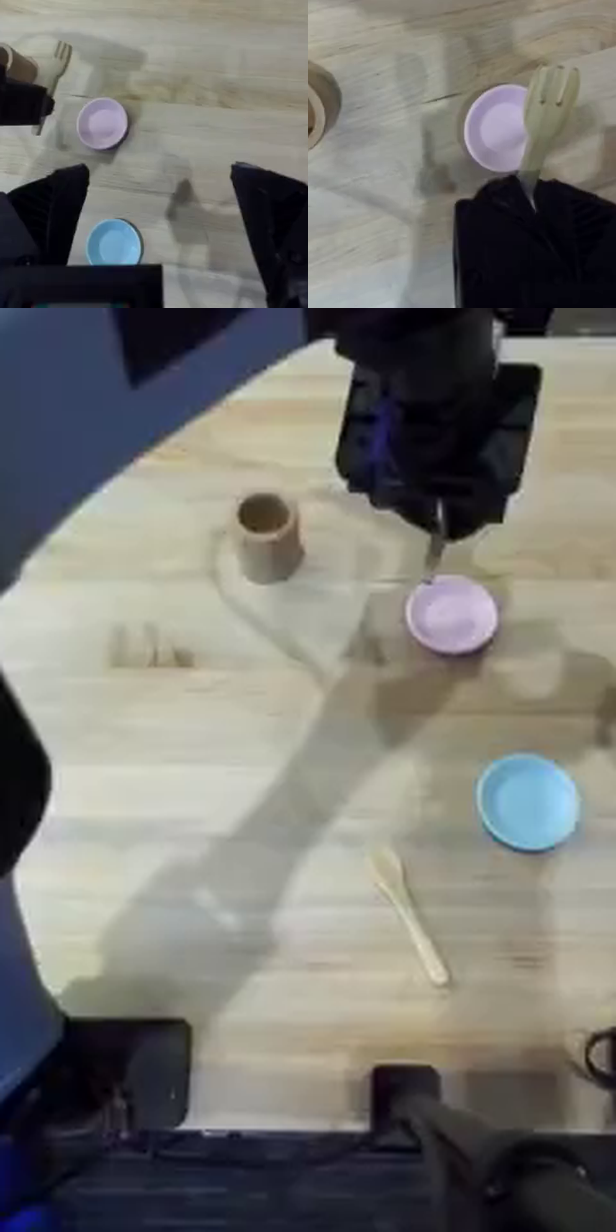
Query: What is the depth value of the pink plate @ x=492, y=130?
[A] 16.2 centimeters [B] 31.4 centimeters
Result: [B] 31.4 centimeters
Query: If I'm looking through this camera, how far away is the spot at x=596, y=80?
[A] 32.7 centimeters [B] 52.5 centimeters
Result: [A] 32.7 centimeters
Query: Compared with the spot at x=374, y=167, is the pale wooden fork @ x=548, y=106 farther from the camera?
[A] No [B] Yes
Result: [A] No
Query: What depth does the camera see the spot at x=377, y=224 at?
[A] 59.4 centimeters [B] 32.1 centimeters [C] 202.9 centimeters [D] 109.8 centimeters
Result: [B] 32.1 centimeters
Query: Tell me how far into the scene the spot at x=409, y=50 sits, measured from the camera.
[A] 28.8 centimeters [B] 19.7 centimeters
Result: [A] 28.8 centimeters
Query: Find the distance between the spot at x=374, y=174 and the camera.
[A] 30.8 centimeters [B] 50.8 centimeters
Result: [A] 30.8 centimeters
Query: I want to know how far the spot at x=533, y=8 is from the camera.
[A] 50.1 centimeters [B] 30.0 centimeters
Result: [B] 30.0 centimeters
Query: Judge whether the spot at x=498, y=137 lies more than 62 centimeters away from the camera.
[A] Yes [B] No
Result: [B] No
